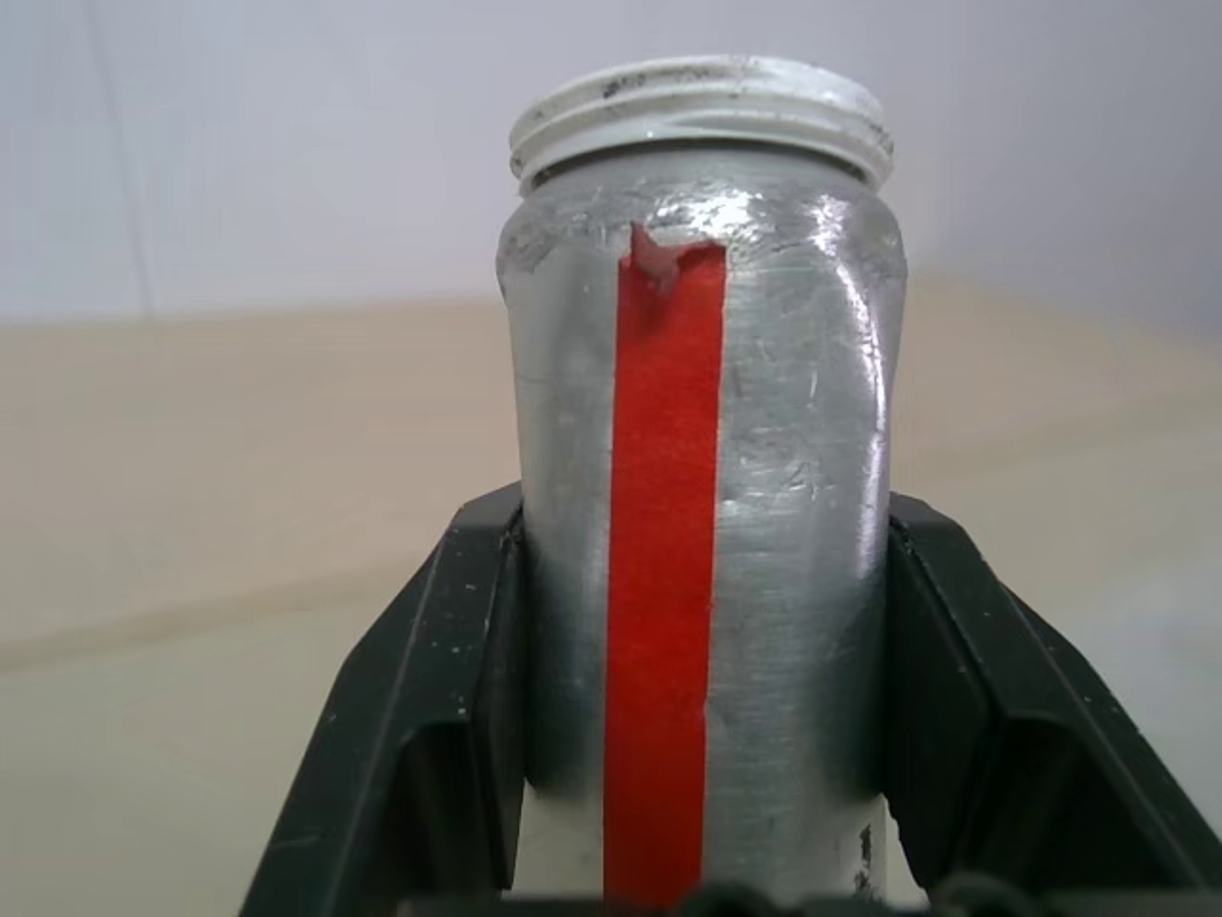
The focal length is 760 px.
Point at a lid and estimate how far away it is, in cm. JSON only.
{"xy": [728, 96], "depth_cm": 6.8}
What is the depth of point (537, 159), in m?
0.075
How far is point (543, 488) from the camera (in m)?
0.073
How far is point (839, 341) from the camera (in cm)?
6.8
